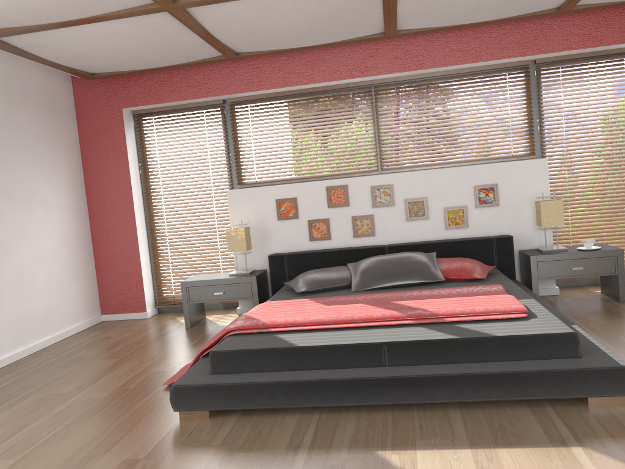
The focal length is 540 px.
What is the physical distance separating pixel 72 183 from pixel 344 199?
8.68ft

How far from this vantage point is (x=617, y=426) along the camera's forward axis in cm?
225

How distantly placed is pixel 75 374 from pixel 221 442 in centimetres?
179

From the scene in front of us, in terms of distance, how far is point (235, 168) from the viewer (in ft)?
17.8

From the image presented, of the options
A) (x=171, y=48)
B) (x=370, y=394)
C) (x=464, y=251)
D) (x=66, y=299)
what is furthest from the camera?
(x=66, y=299)

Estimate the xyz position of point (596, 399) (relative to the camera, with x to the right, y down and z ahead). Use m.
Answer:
(1.29, 0.75, 2.46)

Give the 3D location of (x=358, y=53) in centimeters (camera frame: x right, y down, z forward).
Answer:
(42, -165, 494)

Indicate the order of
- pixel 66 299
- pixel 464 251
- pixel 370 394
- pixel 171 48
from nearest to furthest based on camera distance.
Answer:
pixel 370 394
pixel 171 48
pixel 464 251
pixel 66 299

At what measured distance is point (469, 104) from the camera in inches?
199

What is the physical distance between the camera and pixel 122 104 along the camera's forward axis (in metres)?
5.33

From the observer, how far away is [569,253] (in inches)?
170

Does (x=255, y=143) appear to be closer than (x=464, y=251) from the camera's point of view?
No

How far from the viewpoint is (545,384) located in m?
2.46

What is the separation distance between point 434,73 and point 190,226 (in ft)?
9.23

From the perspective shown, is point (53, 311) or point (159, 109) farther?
point (159, 109)

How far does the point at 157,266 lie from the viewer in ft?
18.4

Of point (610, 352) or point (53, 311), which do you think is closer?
point (610, 352)

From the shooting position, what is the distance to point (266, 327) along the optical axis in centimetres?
316

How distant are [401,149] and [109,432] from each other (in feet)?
11.6

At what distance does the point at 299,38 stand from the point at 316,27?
0.29 m

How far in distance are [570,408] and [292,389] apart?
1.28m

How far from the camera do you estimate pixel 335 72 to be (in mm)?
4992

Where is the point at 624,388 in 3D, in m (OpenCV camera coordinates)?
(1.39, 0.68, 2.41)
